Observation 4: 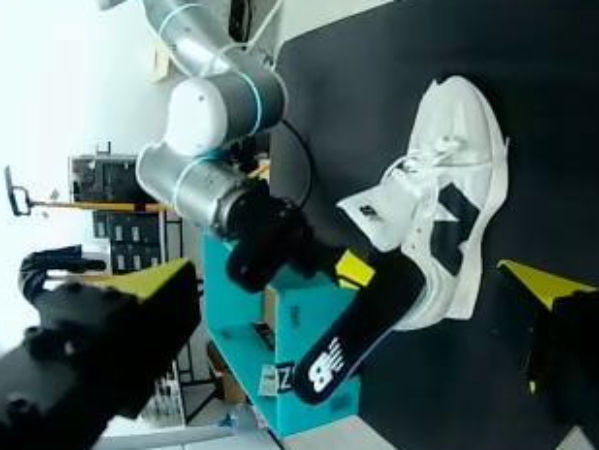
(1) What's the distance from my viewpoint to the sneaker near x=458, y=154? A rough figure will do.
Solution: 372 millimeters from the camera.
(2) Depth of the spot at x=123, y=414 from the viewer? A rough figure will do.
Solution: Depth: 83 millimeters.
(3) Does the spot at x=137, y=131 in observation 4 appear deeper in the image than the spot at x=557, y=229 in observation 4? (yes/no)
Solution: Yes.
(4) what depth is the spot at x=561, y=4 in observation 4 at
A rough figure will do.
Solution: 290 millimeters or so.
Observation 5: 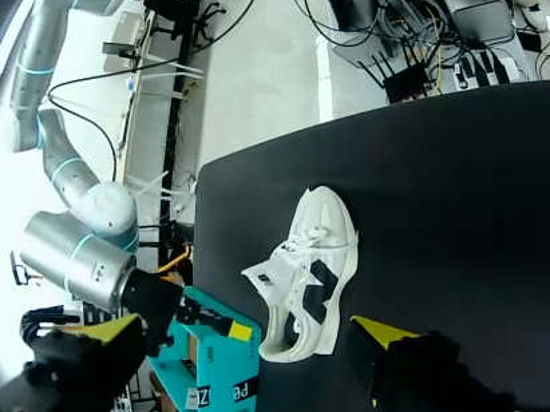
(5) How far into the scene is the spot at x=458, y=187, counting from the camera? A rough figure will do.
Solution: Its depth is about 305 millimeters.
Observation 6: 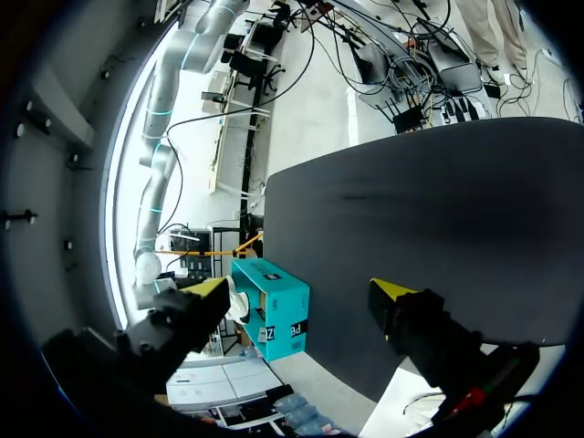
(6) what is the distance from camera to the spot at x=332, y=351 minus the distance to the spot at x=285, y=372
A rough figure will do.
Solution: Around -1700 millimeters, I think.
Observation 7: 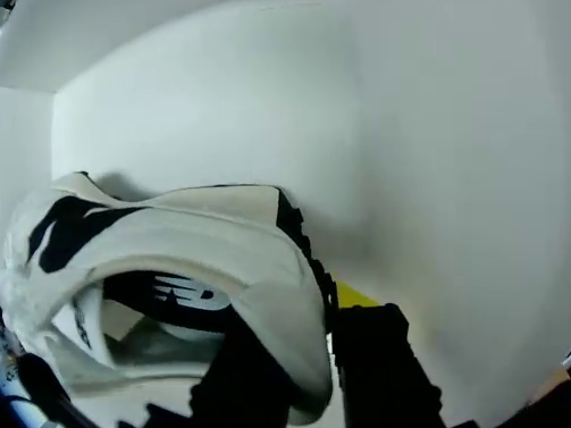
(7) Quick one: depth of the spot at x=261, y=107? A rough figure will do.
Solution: It's 142 millimeters away.
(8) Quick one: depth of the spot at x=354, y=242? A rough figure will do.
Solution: The spot at x=354, y=242 sits about 155 millimeters away.
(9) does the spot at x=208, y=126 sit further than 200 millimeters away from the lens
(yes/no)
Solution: No.
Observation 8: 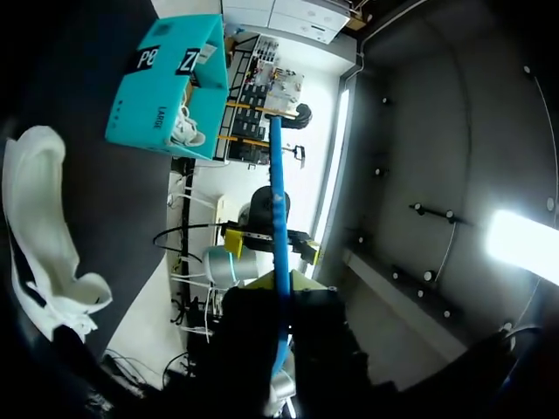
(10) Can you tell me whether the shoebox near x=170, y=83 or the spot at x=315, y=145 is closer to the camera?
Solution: The shoebox near x=170, y=83, by the look of it.
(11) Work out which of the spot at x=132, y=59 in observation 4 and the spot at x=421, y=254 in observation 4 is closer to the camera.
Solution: Looks like the spot at x=421, y=254 in observation 4.
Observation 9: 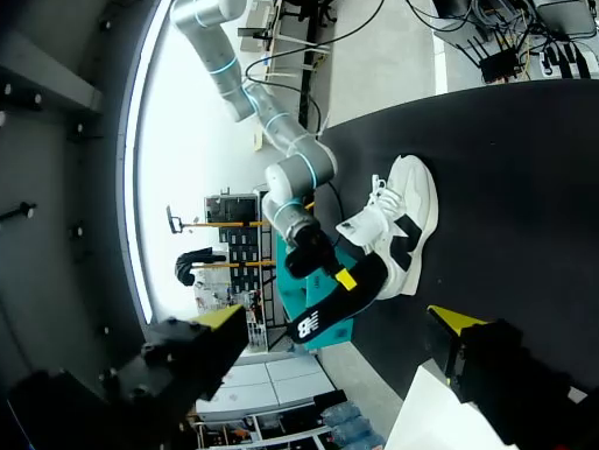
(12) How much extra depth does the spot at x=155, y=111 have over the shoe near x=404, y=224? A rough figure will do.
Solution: Something like 2352 millimeters.
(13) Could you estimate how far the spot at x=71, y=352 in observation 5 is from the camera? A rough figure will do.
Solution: It's roughly 60 millimeters from the lens.
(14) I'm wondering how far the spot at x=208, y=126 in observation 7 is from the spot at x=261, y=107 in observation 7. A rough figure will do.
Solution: 40 millimeters or so.
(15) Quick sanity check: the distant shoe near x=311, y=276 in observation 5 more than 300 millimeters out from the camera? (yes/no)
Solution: Yes.
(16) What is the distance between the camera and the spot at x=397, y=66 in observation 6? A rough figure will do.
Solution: Somewhere near 737 millimeters.
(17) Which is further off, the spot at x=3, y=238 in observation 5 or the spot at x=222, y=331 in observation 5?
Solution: Farther: the spot at x=3, y=238 in observation 5
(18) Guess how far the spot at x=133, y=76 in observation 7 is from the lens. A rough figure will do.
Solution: Somewhere near 150 millimeters.
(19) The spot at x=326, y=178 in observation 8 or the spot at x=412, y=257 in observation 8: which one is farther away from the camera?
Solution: The spot at x=326, y=178 in observation 8 is further away.
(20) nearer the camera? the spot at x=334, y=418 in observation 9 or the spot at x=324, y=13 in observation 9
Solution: the spot at x=334, y=418 in observation 9
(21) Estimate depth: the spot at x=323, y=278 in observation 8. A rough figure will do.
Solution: The spot at x=323, y=278 in observation 8 sits about 3523 millimeters away.
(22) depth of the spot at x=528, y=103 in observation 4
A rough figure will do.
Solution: Maybe 350 millimeters.
